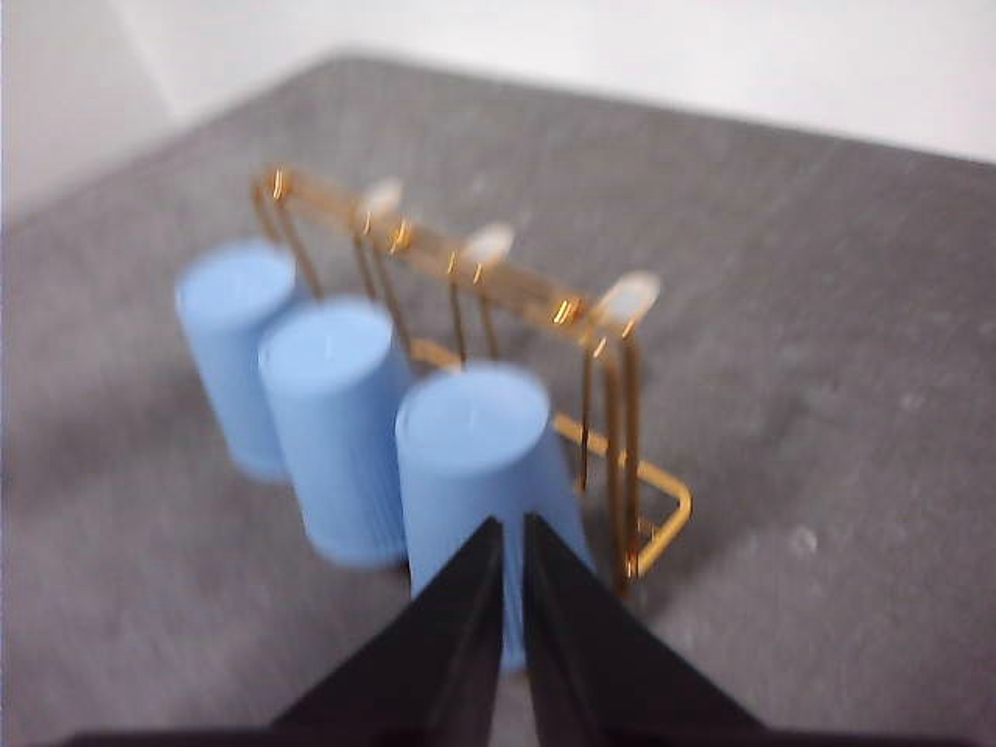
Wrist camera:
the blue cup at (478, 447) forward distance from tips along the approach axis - 111mm
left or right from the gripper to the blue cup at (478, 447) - Left
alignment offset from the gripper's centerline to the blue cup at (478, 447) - Left 12mm; down 39mm
